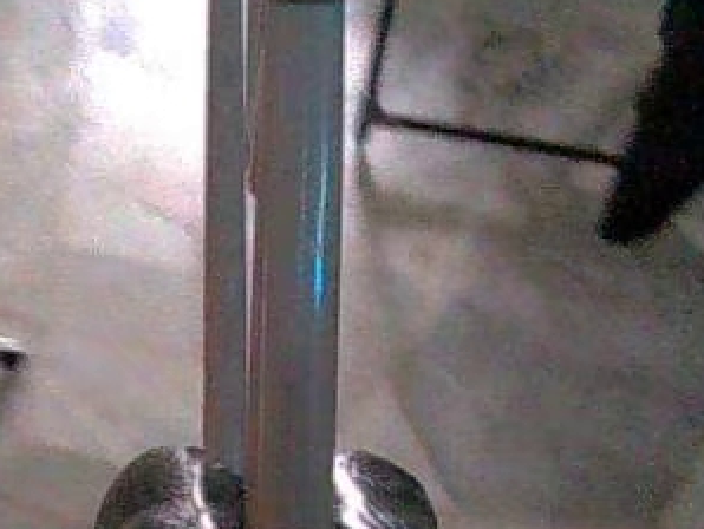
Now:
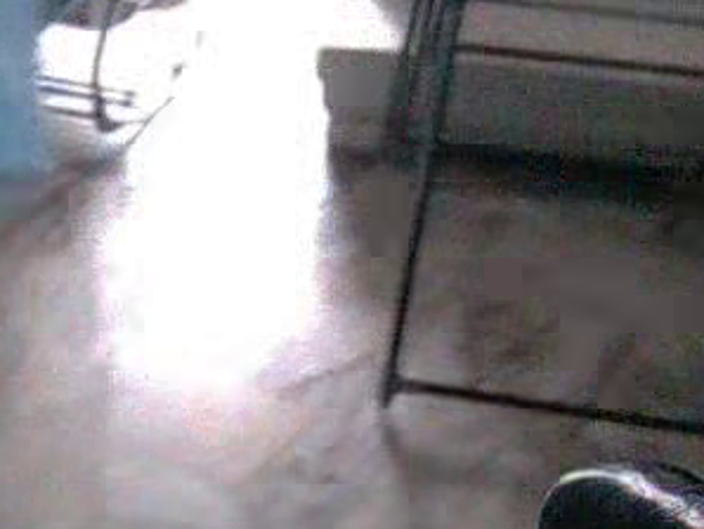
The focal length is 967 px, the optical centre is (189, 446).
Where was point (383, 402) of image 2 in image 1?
[357, 138]
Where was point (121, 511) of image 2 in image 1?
[73, 244]
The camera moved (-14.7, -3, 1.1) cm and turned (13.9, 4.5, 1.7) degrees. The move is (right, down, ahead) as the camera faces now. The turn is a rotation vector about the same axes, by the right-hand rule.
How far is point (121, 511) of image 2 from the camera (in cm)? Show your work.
Same point in image 1: (73, 244)
Lens distortion: small
Without the rotation = (73, 244) rotated by (-13.9, -4.5, -1.7) degrees = (-5, 485)
Shift in x = -5 - 121 = -126 px
Pixels from centre = -5 - 189 = -194 px
Depth = (focal length * move right - pixels from centre * move ahead) / shift = (967 * (-14.7) - (-194) * 1.1) / (-126) = (-14214.9 - (-213.4)) / (-126) = -14001.5 / (-126) = 111.1 cm
